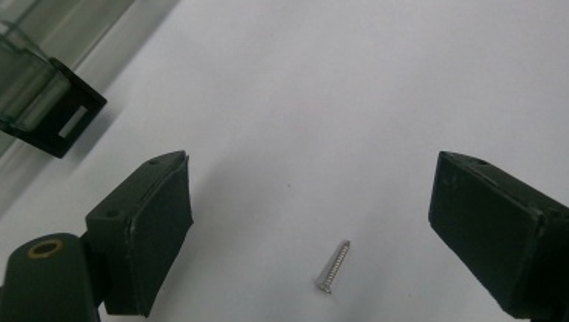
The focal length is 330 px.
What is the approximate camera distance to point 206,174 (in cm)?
13.6

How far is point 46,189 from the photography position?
0.394 feet

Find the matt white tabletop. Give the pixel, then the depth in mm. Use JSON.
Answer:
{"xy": [348, 82], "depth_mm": 159}

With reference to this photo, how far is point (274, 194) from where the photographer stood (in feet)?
0.469

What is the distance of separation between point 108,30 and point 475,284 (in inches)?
8.08

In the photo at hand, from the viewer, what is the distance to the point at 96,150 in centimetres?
12.6

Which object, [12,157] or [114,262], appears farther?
[12,157]

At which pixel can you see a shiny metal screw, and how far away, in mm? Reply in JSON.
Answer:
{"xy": [333, 266], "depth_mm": 144}

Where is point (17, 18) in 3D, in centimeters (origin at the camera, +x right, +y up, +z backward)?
(-7.0, 3.7, -8.5)

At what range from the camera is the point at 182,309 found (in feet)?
0.419

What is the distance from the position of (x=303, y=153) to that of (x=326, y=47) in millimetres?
53

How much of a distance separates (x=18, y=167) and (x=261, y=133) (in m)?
0.093

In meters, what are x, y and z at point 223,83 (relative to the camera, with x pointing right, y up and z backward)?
(-0.027, 0.033, -0.143)

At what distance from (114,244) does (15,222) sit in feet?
0.269

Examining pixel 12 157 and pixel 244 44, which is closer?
pixel 12 157

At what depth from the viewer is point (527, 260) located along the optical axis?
0.068 m

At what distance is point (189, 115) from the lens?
13.7cm

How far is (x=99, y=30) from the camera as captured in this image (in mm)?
127

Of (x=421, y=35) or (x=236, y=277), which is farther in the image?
(x=421, y=35)
